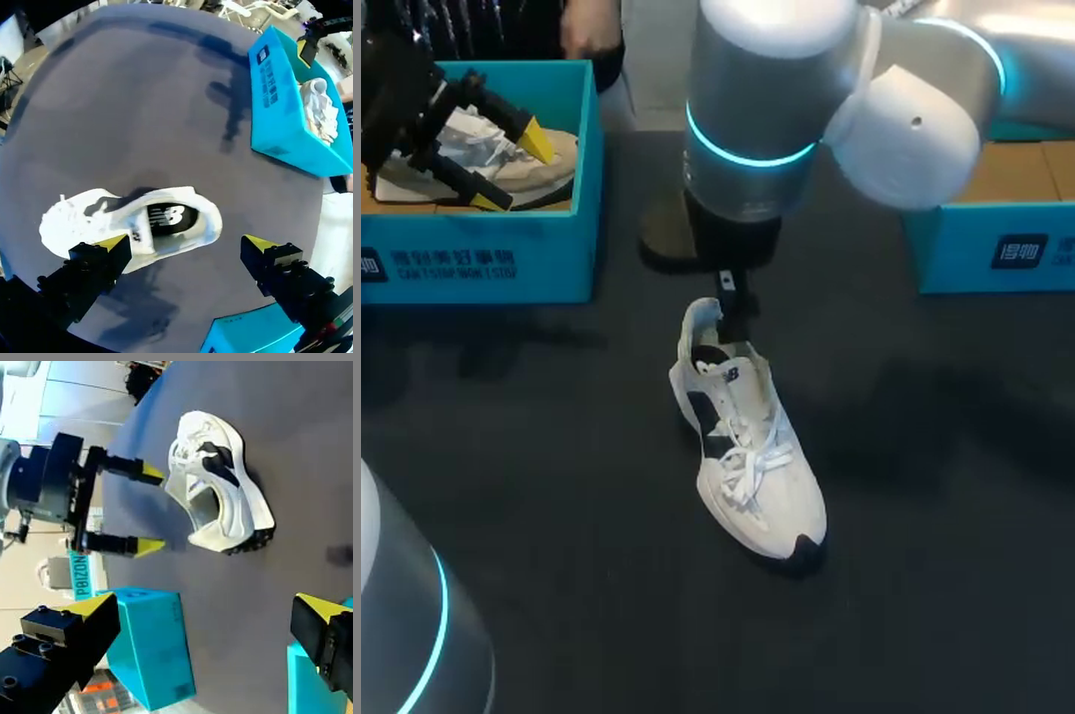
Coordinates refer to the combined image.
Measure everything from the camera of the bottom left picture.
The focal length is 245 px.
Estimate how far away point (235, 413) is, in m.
0.43
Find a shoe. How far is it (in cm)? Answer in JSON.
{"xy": [215, 484], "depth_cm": 34.3}
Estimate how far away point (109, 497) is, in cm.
106.2
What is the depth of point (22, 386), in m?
1.41
